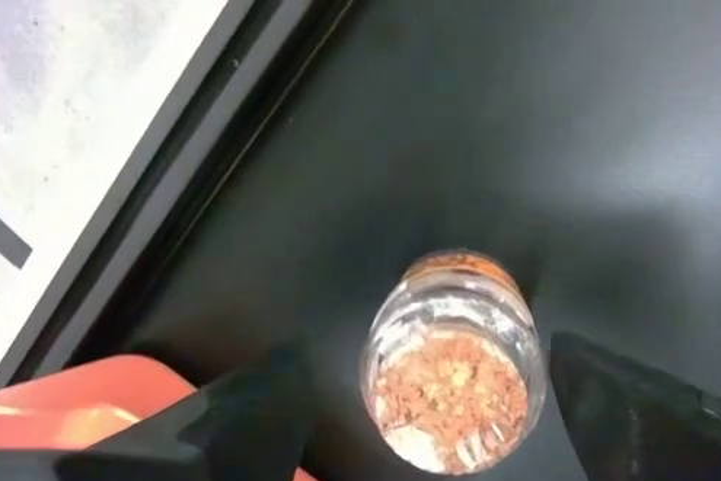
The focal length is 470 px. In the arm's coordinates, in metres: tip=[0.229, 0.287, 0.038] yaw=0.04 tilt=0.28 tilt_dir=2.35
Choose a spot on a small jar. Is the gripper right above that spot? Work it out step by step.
Small jar: pixel (453, 369)
Where the gripper would land: (435, 349)
Error right in the image ≈ 0.005 m
Error up in the image ≈ 0.004 m
Image right, in the arm's axes = (cos(yaw), sin(yaw)) = (cos(0.04), sin(0.04)) = (0.999, 0.040)
Image up, in the arm's axes = (-sin(yaw), cos(yaw)) = (-0.040, 0.999)
Move = error right × image right + error up × image up = 0.005 × (0.999, 0.040) + 0.004 × (-0.040, 0.999) = (0.005, 0.004) m
Goal = tip + move = (0.229, 0.287) + (0.005, 0.004) = (0.234, 0.291) m
Distance to move = √(0.005² + 0.004²) = 0.006 m
Lined up (within 0.02 m)? 0.006 < 0.02, so yes
